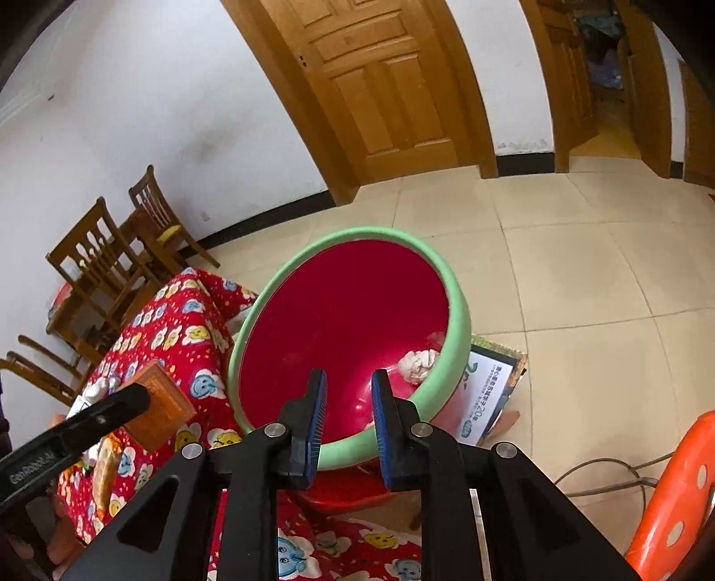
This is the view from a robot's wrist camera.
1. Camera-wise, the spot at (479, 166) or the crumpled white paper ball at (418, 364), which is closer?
crumpled white paper ball at (418, 364)
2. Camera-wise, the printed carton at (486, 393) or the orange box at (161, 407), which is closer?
orange box
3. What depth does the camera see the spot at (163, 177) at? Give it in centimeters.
165.8
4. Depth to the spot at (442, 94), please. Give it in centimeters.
110.9
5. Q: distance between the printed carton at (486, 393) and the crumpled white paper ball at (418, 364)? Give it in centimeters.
11.8
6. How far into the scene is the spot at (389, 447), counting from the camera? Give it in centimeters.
7.4
